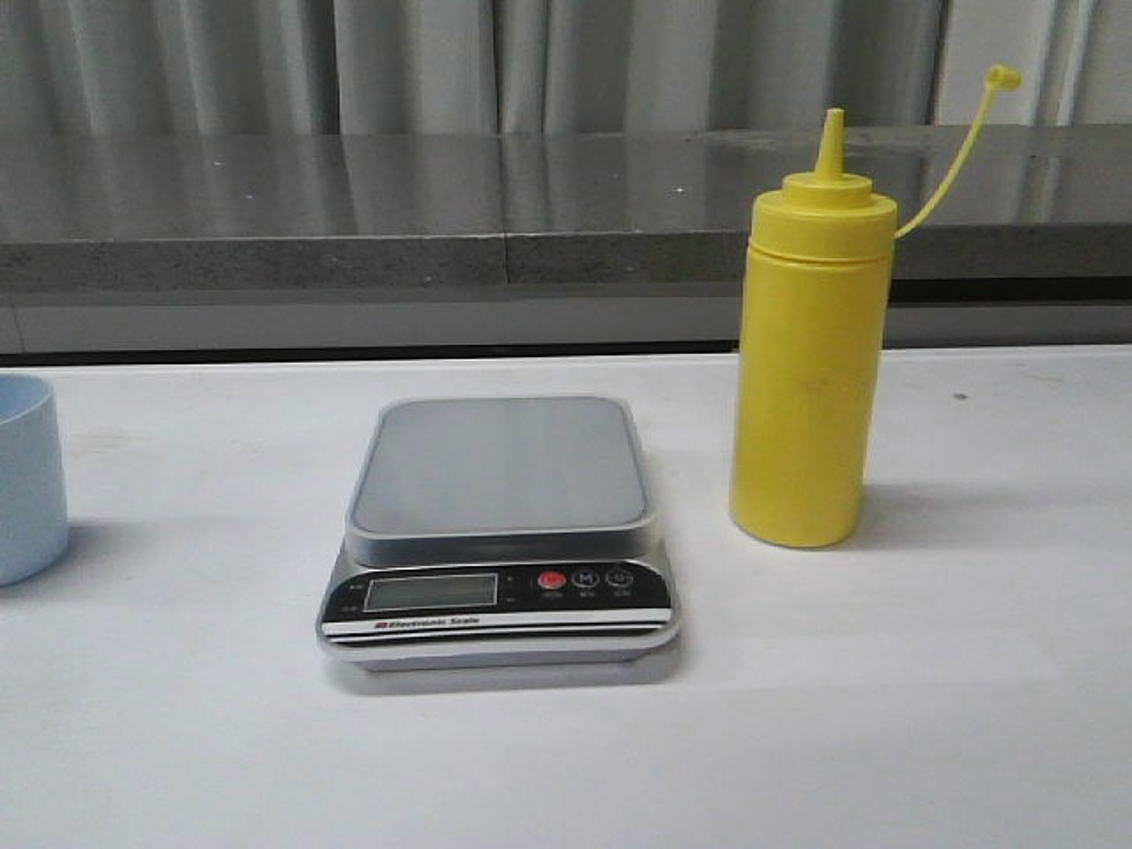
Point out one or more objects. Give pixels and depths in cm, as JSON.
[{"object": "yellow squeeze bottle", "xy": [823, 248], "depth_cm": 36.8}, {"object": "grey curtain", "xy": [69, 68], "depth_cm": 126.0}, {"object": "grey stone counter ledge", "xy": [1023, 209], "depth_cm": 123.0}, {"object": "silver electronic kitchen scale", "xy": [501, 558], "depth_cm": 37.8}]
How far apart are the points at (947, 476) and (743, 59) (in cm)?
92.3
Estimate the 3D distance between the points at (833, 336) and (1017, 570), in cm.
14.0
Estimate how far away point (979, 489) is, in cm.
47.1
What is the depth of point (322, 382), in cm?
61.7
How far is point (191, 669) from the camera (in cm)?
34.9
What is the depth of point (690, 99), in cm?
121.0
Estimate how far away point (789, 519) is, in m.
0.419
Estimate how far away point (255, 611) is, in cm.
38.4
